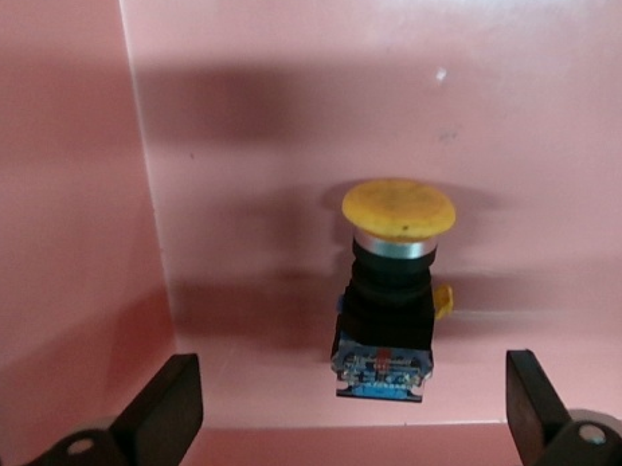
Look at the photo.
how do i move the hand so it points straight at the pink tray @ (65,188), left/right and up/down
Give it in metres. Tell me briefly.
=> I'd say 0.088 metres to the left and 0.056 metres up.
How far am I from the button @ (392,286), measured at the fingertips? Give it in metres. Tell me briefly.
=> Around 0.031 metres, I'd say.
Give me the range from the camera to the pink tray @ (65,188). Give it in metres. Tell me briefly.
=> 0.158 metres.
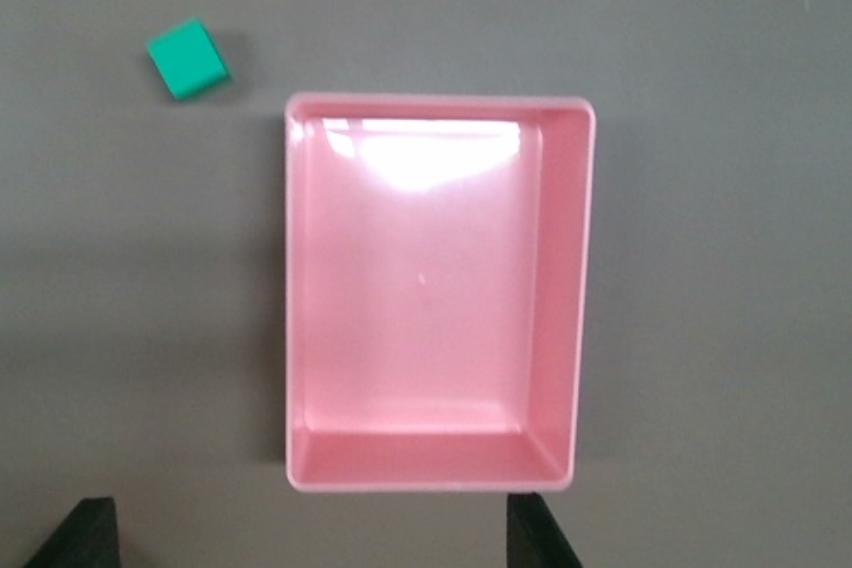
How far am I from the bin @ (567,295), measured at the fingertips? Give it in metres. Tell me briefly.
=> Around 0.442 metres, I'd say.
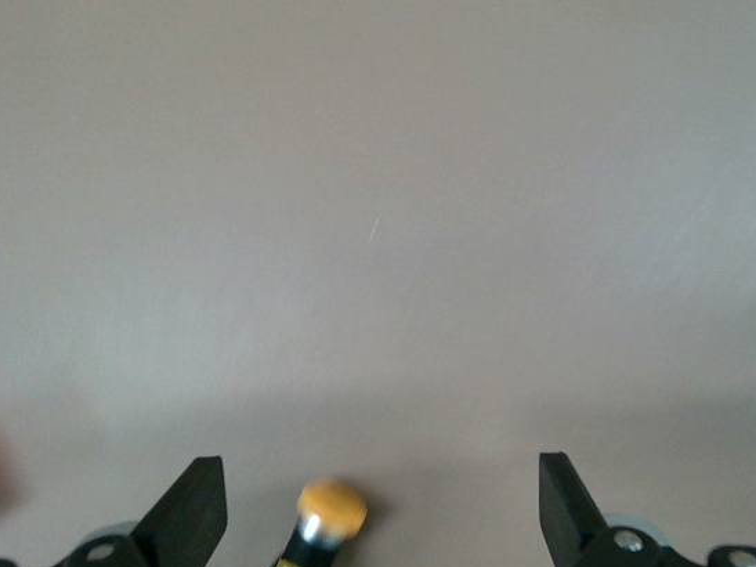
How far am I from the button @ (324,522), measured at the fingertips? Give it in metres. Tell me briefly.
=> Around 0.153 metres, I'd say.
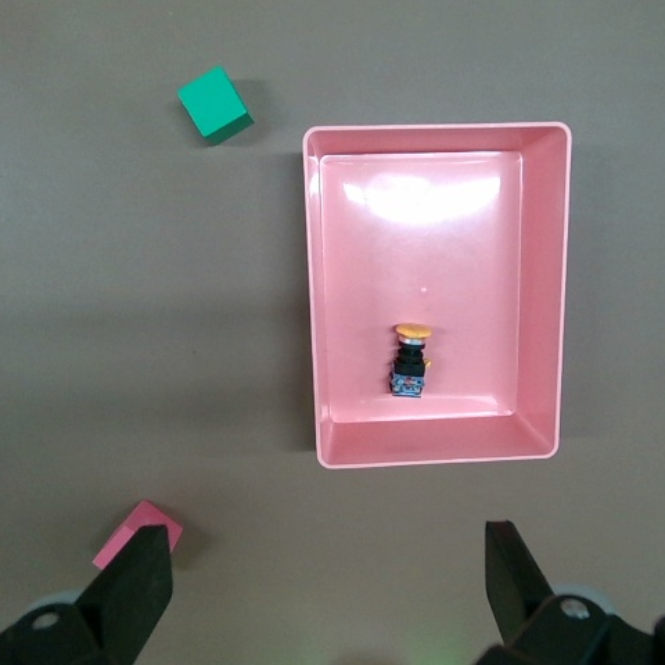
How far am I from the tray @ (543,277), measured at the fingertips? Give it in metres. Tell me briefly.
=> Around 0.442 metres, I'd say.
